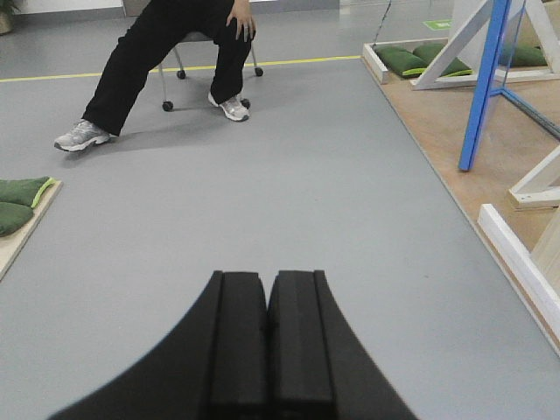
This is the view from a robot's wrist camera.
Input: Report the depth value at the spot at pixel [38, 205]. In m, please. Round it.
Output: 1.7 m
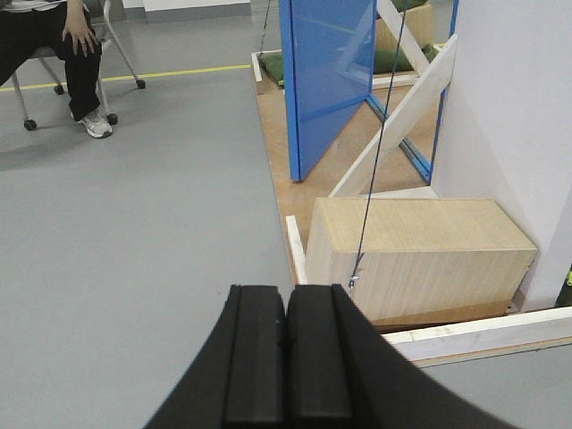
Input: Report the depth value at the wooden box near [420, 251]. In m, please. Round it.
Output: 1.0 m
